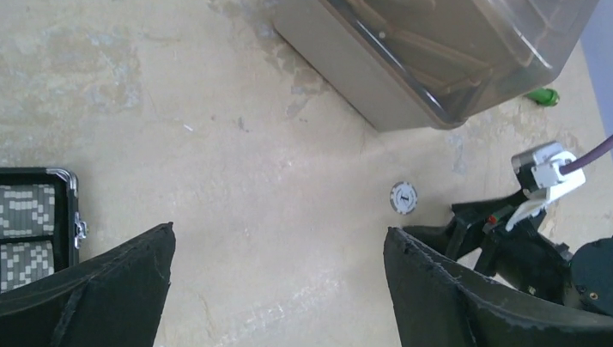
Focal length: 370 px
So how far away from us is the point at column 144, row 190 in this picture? roughly 33.8cm
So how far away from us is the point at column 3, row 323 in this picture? roughly 5.9cm
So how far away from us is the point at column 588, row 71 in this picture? roughly 64.3cm
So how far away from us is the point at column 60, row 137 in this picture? roughly 31.4cm
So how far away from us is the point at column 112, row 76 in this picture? roughly 33.5cm
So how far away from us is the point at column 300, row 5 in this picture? roughly 33.0cm
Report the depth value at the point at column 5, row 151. roughly 29.6cm
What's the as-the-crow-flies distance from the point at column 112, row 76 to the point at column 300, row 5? roughly 18.5cm
